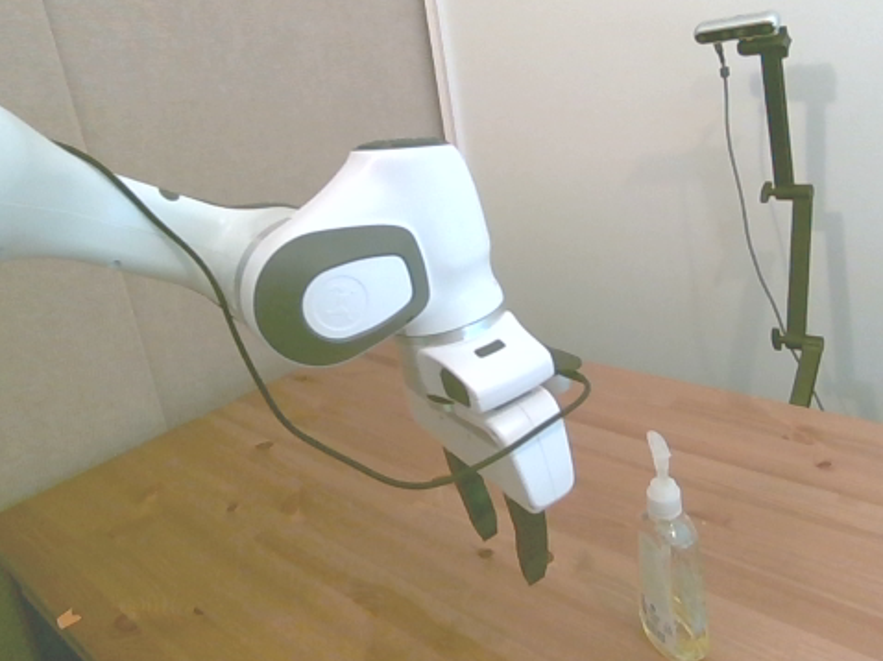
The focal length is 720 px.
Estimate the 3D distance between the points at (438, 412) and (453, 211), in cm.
18.5
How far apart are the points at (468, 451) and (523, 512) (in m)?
0.06
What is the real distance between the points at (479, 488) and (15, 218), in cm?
40.2
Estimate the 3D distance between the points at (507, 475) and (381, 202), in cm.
20.6
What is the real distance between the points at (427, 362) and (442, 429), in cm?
10.9
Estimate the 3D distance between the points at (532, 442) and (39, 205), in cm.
32.4
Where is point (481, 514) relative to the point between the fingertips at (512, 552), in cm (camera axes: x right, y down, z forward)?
-2.7, -2.2, 2.7
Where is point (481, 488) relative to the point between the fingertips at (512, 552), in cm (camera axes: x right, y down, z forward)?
-2.7, -4.5, 2.4
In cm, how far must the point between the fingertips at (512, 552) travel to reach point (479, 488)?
5.8
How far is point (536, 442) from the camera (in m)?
0.47
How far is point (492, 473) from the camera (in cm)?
52.2
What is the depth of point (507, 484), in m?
0.50
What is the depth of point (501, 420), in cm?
47.0
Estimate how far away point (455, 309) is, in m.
0.50
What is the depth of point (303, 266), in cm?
42.7
